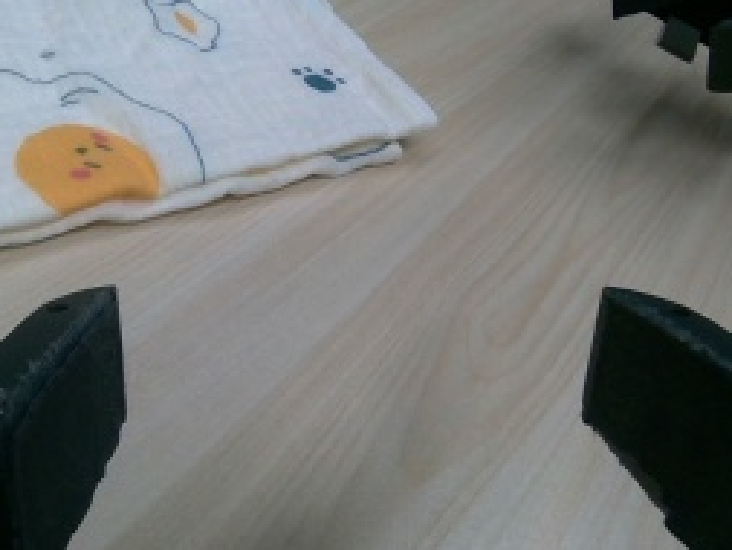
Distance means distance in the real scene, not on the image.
1. Find the distance between point (600, 192) and point (195, 39).
~158 millimetres
2. Need to know the nearer one: point (195, 39) or point (50, 418).
point (50, 418)
3. How much distance separates the camera from the cloth near (108, 68)?
~183 millimetres
4. Compute the depth of point (577, 178) in camera coordinates.
~250 millimetres
5. When you look at this picture and think about how far things are from the camera, which would you say is nearer, point (528, 146) or point (137, 531)?
point (137, 531)
